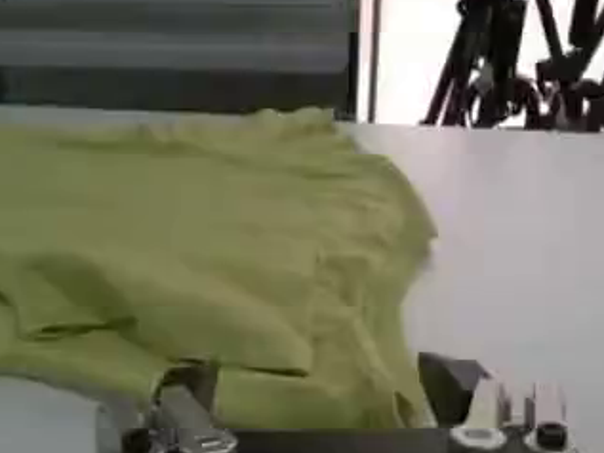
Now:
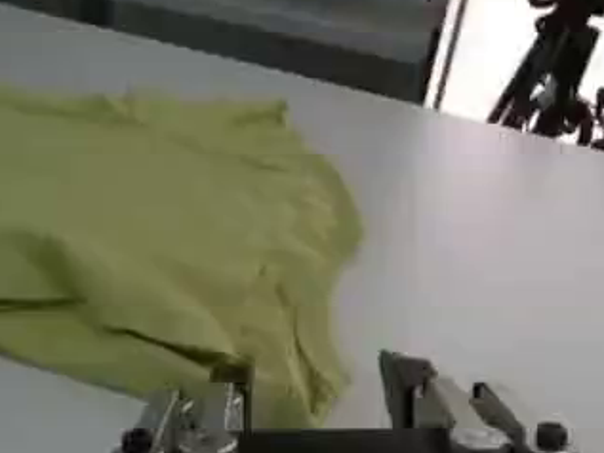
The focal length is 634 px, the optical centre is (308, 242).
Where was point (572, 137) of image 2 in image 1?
[519, 119]
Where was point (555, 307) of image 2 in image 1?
[587, 373]
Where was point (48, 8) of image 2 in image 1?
out of view
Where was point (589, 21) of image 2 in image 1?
out of view
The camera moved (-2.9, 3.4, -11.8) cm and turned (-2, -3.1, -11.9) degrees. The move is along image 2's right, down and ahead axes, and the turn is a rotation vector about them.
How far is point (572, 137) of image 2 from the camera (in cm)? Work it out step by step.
Match in image 1: (519, 119)
Lens distortion: small
With the camera's turn undone = (519, 119) rotated by (2, 3.1, 11.9) degrees = (583, 144)
Disparity in x = 583 - 572 = 11 px
Pixels from centre = 583 - 308 = 275 px
Depth = (focal length · move right - pixels from centre · move ahead) / disparity = (634 · (-2.9) - 275 · (-11.8)) / 11 = (-1838.6 - (-3245)) / 11 = 1406.4 / 11 = 127.9 cm
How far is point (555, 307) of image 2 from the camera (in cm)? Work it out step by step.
Match in image 1: (587, 373)
Lens distortion: small
With the camera's turn undone = (587, 373) rotated by (2, 3.1, 11.9) degrees = (595, 412)
Disparity in y = 412 - 307 = 105 px
Pixels from centre = 412 - 242 = 170 px
Depth = (focal length · move down - pixels from centre · move ahead) / disparity = (634 · 3.4 - 170 · (-11.8)) / 105 = (2155.6 - (-2006)) / 105 = 4161.6 / 105 = 39.6 cm
